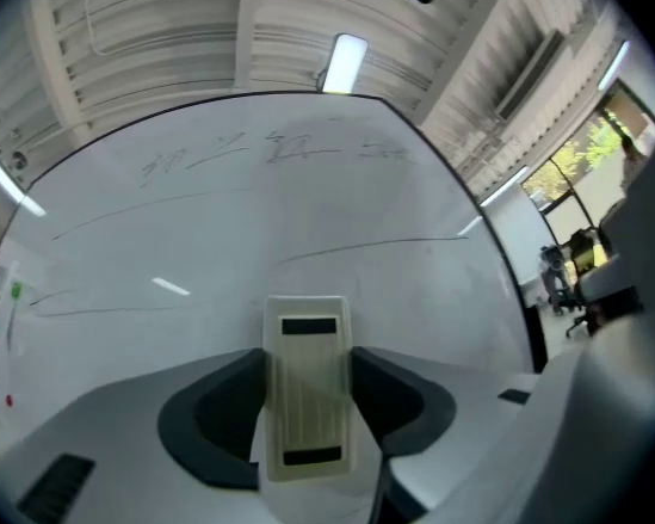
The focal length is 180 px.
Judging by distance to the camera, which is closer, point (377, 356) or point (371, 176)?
point (377, 356)

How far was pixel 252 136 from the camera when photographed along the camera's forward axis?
0.818 feet

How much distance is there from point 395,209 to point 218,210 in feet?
0.716

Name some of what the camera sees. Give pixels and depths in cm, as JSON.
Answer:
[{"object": "eraser", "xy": [308, 395], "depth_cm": 8.9}, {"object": "board", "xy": [284, 216], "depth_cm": 19.3}]

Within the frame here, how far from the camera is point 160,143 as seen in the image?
220mm

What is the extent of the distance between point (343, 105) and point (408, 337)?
0.476 m

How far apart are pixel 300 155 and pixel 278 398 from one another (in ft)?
0.924

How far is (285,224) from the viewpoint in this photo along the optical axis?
0.618 feet

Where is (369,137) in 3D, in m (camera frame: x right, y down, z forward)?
(0.081, -0.227, 0.293)

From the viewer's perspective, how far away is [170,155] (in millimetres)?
208

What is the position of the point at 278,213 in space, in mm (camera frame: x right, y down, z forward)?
(-54, -55, 193)

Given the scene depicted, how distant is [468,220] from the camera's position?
0.251 m

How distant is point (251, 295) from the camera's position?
152 mm

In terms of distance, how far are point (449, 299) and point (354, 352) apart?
0.157 m

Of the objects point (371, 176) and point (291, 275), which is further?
point (371, 176)

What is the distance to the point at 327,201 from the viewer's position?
8.36 inches

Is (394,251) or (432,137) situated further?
(432,137)

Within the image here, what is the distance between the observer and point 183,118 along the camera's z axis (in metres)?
0.264
